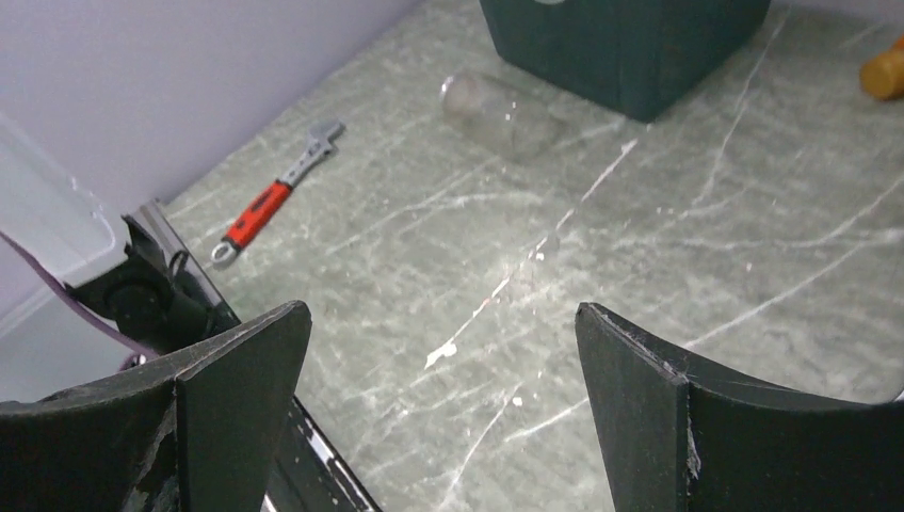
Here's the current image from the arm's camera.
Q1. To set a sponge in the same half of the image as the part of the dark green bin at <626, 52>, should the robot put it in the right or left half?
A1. right

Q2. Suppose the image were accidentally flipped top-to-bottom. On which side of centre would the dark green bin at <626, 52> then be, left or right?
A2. right

